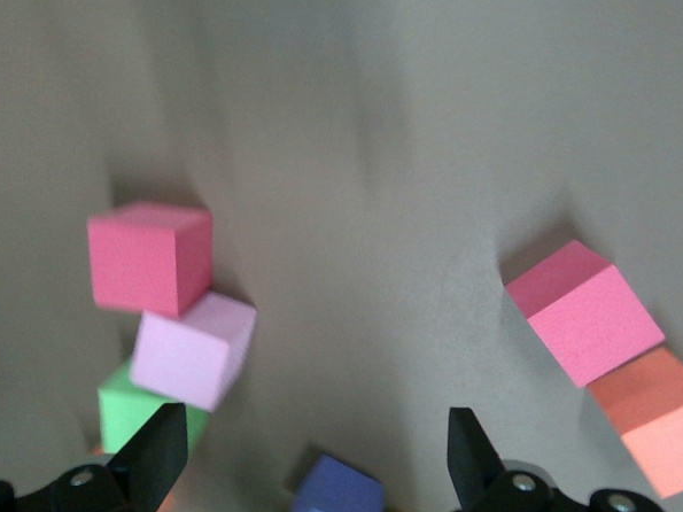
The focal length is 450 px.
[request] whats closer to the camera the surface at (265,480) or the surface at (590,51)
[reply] The surface at (590,51)
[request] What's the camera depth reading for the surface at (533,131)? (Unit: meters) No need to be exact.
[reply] 0.30 m
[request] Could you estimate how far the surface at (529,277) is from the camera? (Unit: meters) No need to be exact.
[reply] 0.31 m
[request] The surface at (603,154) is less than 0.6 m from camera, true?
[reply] Yes
